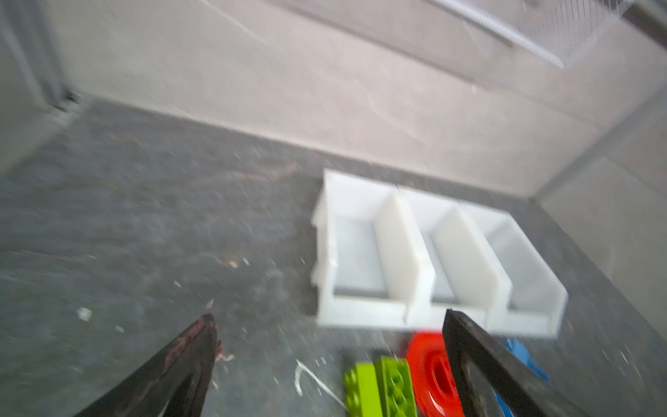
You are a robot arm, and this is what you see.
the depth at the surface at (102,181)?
0.303 meters
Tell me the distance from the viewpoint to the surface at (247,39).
0.401 meters
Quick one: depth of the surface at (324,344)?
0.260 meters
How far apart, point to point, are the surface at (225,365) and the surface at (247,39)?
0.443 meters
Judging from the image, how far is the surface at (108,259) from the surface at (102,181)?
0.117 meters
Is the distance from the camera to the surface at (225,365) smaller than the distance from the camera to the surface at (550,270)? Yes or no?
yes
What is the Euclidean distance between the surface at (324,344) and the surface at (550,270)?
0.362 meters
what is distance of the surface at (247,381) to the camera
0.218 meters
